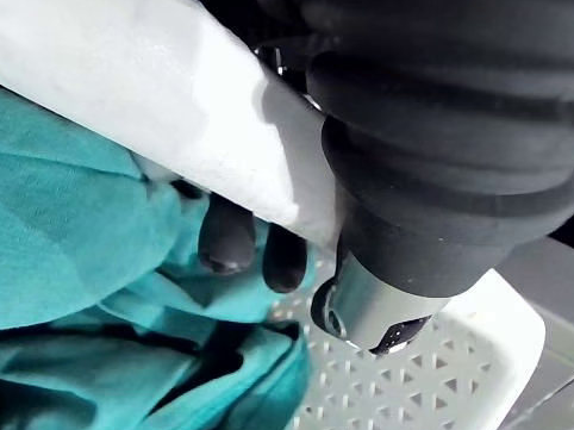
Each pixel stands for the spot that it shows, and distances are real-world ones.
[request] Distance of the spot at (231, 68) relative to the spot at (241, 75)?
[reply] approx. 0.2cm
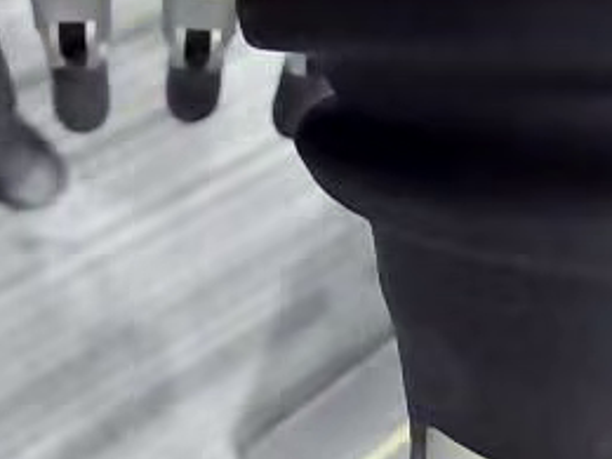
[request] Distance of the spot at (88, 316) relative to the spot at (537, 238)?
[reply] approx. 56.0cm
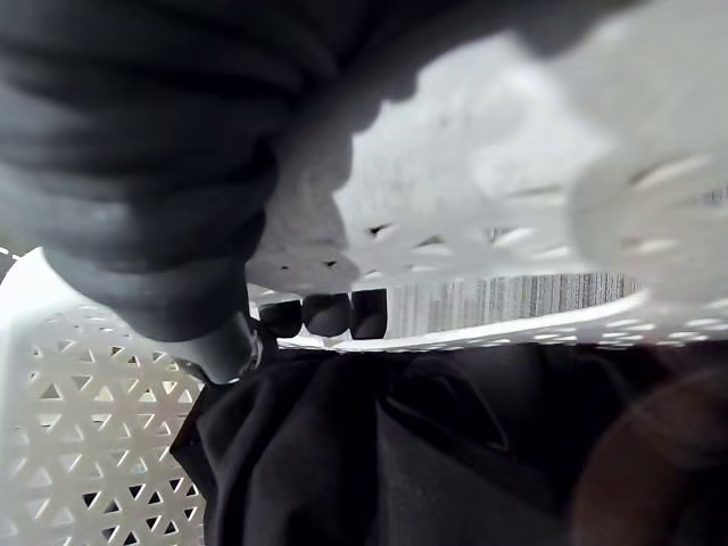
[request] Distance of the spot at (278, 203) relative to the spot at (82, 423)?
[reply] approx. 16.3cm
